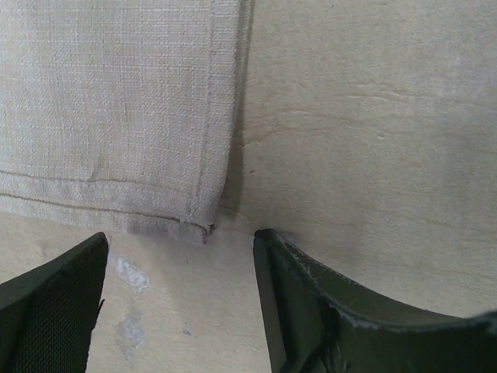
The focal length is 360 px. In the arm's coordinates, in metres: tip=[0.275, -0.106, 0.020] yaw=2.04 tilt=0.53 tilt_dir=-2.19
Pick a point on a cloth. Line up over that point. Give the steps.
Cloth: pixel (40, 85)
Going straight down, the gripper lands at: (193, 228)
Error right in the image ≈ -0.066 m
Error up in the image ≈ 0.058 m
Image right, in the arm's axes = (cos(yaw), sin(yaw)) = (cos(2.04), sin(2.04)) = (-0.452, 0.892)
Image up, in the arm's axes = (-sin(yaw), cos(yaw)) = (-0.892, -0.452)
Move = error right × image right + error up × image up = -0.066 × (-0.452, 0.892) + 0.058 × (-0.892, -0.452) = (-0.022, -0.085) m
Target = tip + move = (0.275, -0.106) + (-0.022, -0.085) = (0.253, -0.191) m
Length of the move = √((-0.022)² + (-0.085)²) = 0.088 m
Already lined up (within 0.02 m)? 0.088 ≥ 0.02, so no
